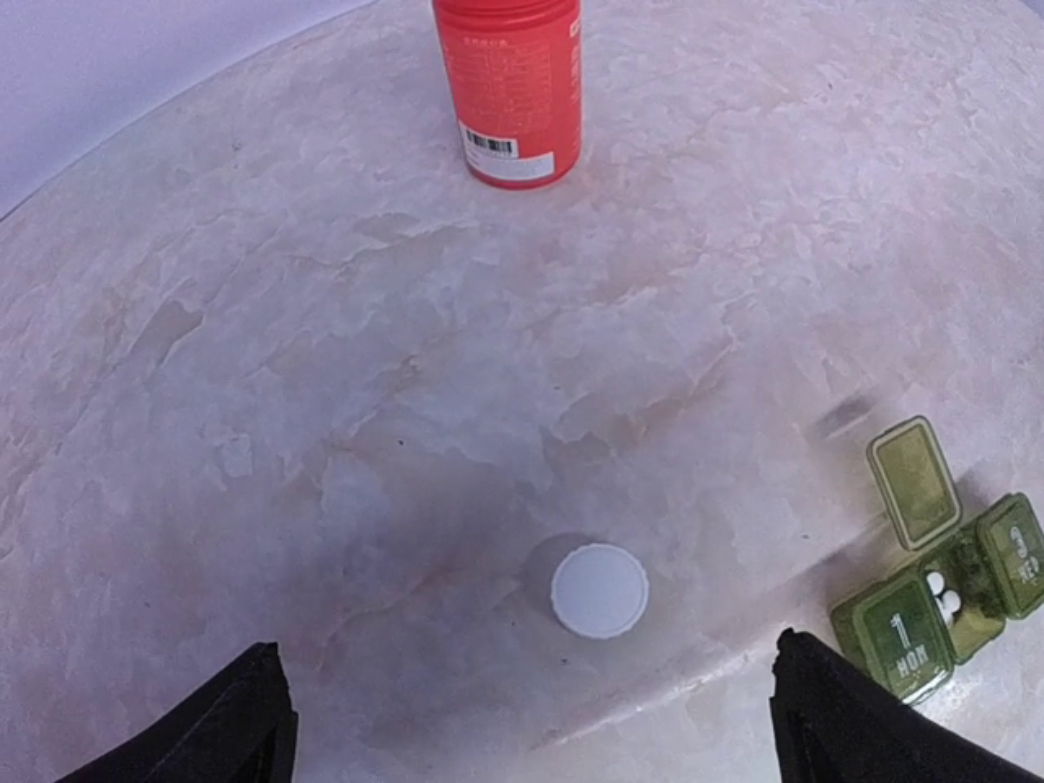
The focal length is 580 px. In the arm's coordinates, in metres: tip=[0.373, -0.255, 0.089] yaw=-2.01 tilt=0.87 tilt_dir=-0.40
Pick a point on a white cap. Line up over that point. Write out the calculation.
White cap: pixel (599, 586)
Where the gripper would land: (543, 658)
Offset right in the picture ≈ 0.018 m
Offset up in the picture ≈ 0.021 m
Picture right, in the arm's axes = (cos(yaw), sin(yaw)) = (cos(-2.01), sin(-2.01)) = (-0.425, -0.905)
Picture up, in the arm's axes = (-sin(yaw), cos(yaw)) = (0.905, -0.425)
Move = offset right × picture right + offset up × picture up = 0.018 × (-0.425, -0.905) + 0.021 × (0.905, -0.425) = (0.011, -0.025) m
New position = tip + move = (0.373, -0.255) + (0.011, -0.025) = (0.384, -0.280) m
Length of the move = √(0.011² + (-0.025)²) = 0.027 m
Already lined up (within 0.02 m)? 0.027 ≥ 0.02, so no
